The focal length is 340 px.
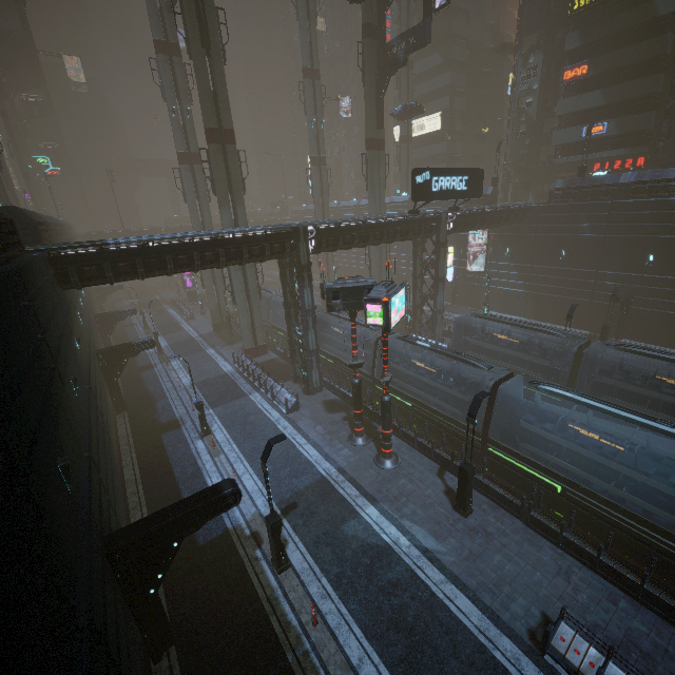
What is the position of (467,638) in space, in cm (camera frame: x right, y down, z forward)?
(407, 942, 1055)

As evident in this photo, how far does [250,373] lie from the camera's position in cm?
2848

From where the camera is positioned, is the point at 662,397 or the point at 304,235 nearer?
the point at 662,397

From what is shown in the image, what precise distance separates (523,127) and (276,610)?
5453cm

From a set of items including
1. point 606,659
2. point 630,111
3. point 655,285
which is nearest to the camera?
point 606,659

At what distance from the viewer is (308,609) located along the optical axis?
11625 millimetres

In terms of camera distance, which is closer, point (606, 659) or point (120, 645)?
point (120, 645)

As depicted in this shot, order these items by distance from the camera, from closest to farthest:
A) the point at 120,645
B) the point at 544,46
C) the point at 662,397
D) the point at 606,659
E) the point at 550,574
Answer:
the point at 120,645 → the point at 606,659 → the point at 550,574 → the point at 662,397 → the point at 544,46

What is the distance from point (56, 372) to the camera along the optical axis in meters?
9.66

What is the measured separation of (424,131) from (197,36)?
41.6 m

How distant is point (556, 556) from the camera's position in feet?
41.9

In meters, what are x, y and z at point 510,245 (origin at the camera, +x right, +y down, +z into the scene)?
(19.16, -10.19, 37.28)

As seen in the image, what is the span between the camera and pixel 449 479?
16.7 metres

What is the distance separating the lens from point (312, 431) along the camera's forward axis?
21.0m

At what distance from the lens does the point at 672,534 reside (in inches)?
438

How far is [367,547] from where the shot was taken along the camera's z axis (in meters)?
13.6

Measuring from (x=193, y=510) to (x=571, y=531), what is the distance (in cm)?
1424

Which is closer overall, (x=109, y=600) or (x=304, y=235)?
(x=109, y=600)

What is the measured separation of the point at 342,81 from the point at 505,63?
1277 inches

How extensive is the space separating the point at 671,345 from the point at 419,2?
58.0 meters

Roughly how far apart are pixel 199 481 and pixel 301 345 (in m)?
10.5

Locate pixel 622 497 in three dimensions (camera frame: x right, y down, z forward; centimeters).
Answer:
(1040, 583, 1230)

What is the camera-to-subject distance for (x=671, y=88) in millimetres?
31891
